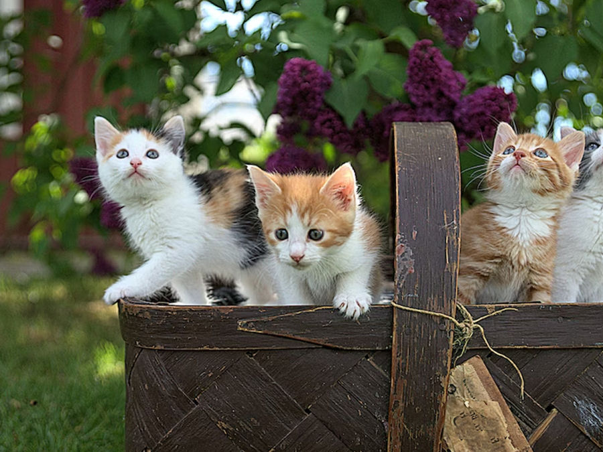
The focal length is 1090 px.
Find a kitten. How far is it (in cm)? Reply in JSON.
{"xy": [180, 217], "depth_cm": 90.5}
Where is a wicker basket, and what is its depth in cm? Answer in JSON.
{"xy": [413, 355], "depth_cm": 75.8}
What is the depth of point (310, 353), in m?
0.783
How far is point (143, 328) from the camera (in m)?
0.792
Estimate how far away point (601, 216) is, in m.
0.921
